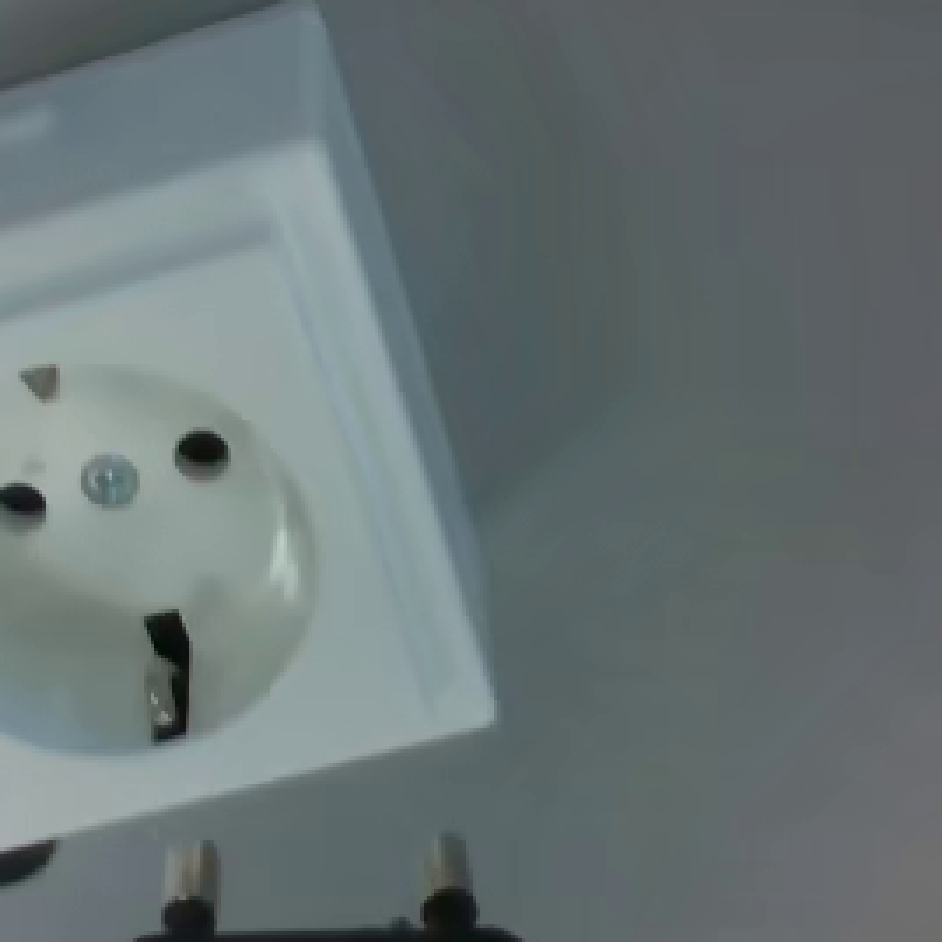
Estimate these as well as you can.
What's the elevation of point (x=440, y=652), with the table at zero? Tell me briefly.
Its height is 4.9 cm.
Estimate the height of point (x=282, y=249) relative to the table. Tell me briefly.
It's 4.8 cm up.
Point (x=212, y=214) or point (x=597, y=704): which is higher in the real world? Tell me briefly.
It's point (x=212, y=214).
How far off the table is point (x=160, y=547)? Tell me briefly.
It's 3.3 cm up.
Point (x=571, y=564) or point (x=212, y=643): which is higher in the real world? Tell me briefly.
It's point (x=212, y=643).
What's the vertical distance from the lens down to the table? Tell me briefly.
The camera is at 22.3 cm.
